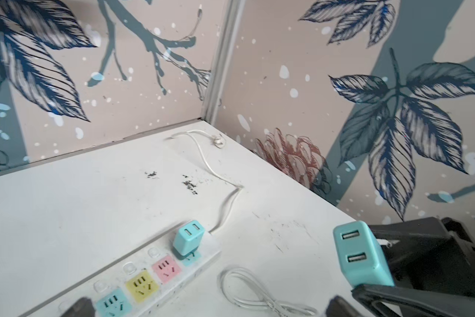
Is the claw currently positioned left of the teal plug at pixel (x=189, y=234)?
no
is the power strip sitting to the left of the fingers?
yes
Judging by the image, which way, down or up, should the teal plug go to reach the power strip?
down
